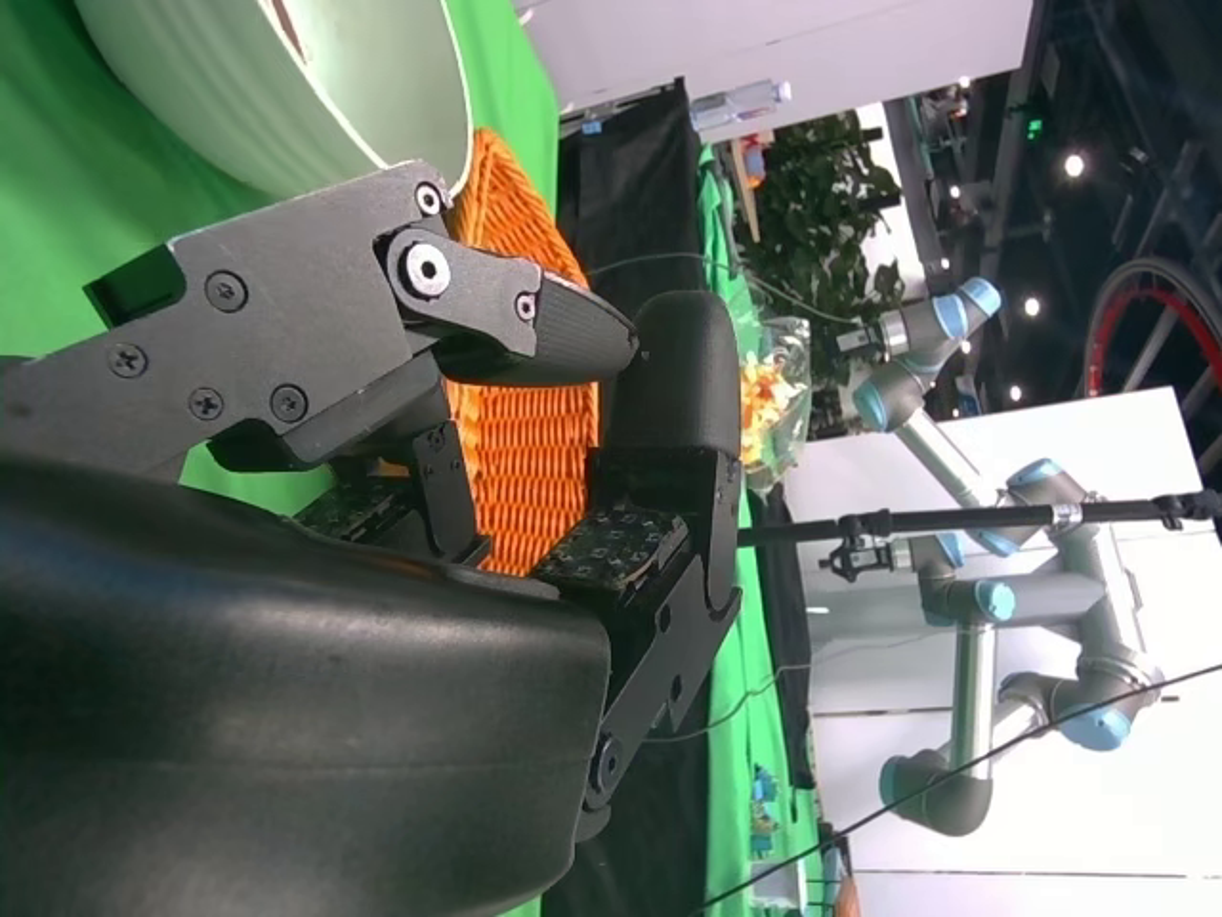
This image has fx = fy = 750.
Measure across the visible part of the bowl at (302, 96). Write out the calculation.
Actual size: about 15.3 cm
Edge pixels: (142, 99), (466, 99)
Apparent size = 466 - 142 = 324 px
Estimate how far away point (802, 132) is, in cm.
453.1
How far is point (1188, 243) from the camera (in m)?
4.073
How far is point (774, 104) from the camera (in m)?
1.282
